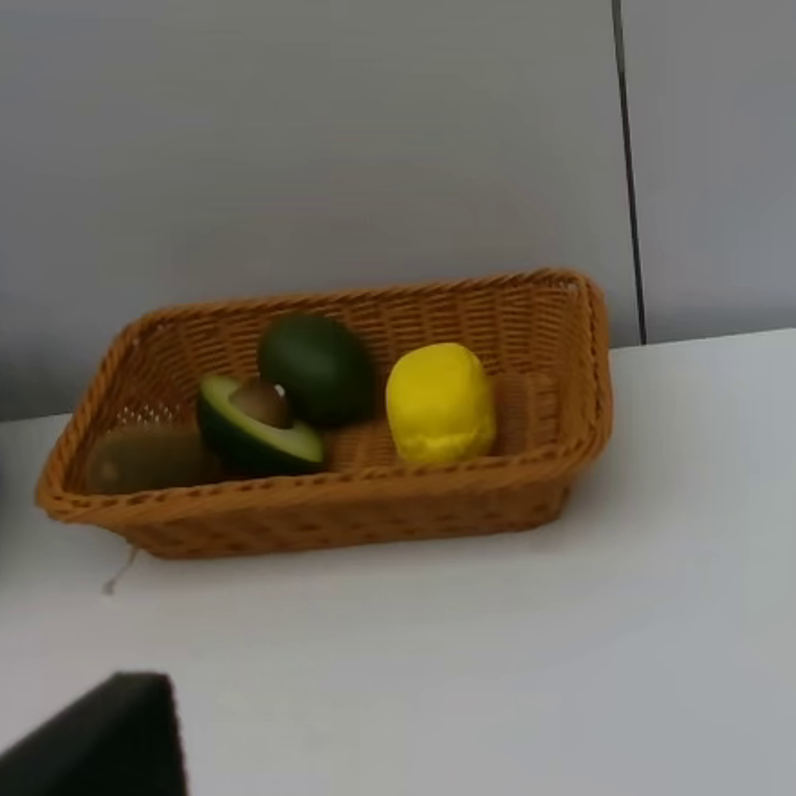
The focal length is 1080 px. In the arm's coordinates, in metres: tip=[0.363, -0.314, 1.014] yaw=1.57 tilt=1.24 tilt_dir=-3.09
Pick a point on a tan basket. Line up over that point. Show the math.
Tan basket: pixel (347, 508)
Going straight down, the gripper lands: below the image
Gap right in the image ≈ -0.150 m
Gap up in the image ≈ 0.320 m
Image right, in the arm's axes = (cos(yaw), sin(yaw)) = (cos(1.57), sin(1.57)) = (0.001, 1.000)
Image up, in the arm's axes = (-sin(yaw), cos(yaw)) = (-1.000, 0.001)
Move = gap right × image right + gap up × image up = -0.150 × (0.001, 1.000) + 0.320 × (-1.000, 0.001) = (-0.320, -0.150) m
Target = tip + move = (0.363, -0.314) + (-0.320, -0.150) = (0.043, -0.464) m
Length of the move = √((-0.320)² + (-0.150)²) = 0.353 m
Lined up already (within 0.02 m)? 0.353 ≥ 0.02, so no
